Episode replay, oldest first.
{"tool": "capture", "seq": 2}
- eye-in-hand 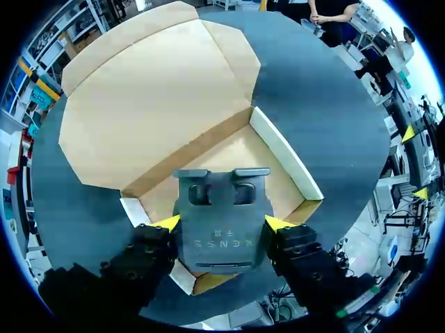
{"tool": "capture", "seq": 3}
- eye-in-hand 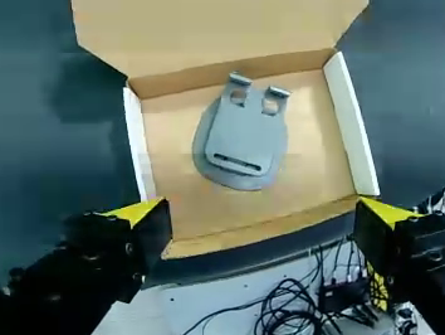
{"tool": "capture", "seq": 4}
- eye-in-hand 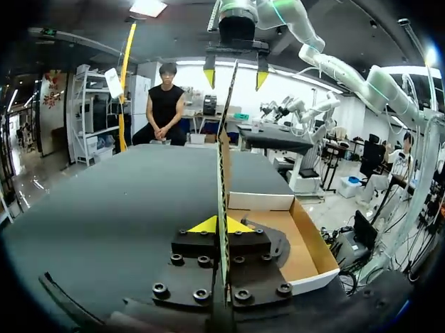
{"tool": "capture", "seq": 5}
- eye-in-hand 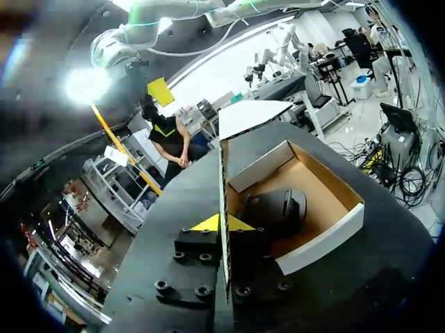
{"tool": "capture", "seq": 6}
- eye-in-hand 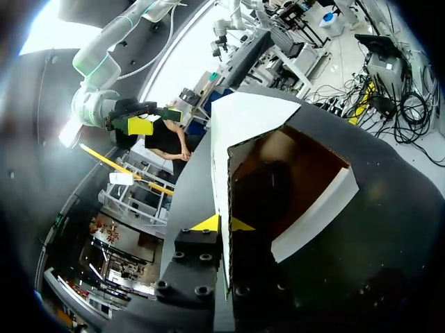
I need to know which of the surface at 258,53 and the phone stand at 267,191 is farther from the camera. surface at 258,53
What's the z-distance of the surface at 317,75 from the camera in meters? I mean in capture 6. 1.181
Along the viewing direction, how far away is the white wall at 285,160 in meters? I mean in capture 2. 0.172
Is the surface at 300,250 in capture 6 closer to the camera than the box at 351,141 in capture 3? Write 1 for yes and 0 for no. 1
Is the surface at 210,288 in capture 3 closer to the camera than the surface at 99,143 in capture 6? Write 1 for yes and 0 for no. 1
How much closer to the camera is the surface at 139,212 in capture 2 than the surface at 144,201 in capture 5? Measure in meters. 2.730
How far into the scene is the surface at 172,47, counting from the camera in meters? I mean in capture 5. 3.025
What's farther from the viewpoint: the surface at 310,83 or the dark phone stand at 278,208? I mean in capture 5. surface at 310,83
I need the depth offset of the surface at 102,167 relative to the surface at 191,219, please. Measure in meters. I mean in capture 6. 2.932
